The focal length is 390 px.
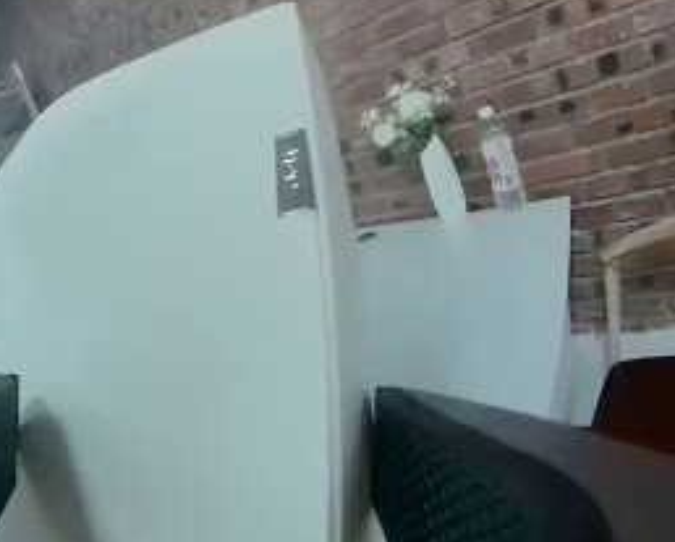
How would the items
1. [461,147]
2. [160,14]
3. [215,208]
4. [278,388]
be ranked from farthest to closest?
1. [160,14]
2. [461,147]
3. [215,208]
4. [278,388]

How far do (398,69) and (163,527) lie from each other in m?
0.97

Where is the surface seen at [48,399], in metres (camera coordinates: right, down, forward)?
(-0.070, 0.037, 0.082)

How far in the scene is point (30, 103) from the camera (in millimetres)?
1549

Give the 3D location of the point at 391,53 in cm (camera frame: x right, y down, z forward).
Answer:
(14.8, -48.9, 86.3)

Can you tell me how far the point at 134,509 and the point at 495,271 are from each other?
2.423ft

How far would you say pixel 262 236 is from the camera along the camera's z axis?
0.10m

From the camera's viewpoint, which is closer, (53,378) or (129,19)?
(53,378)

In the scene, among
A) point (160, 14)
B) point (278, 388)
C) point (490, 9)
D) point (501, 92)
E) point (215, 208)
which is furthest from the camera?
point (160, 14)

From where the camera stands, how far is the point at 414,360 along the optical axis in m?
0.61

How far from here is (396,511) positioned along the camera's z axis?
8.3 centimetres

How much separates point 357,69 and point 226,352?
3.198 ft

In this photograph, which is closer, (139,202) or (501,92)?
(139,202)

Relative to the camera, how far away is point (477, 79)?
822mm

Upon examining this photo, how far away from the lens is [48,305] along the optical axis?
0.307 feet

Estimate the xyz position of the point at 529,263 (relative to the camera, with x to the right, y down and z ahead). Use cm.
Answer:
(33.4, -0.7, 71.0)

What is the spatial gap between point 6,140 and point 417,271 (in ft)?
4.89

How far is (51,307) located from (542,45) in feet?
3.05

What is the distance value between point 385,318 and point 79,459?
67.0cm

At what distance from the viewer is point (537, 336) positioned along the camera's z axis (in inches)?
22.11

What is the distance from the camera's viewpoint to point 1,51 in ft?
5.22

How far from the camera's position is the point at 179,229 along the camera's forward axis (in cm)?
9.9
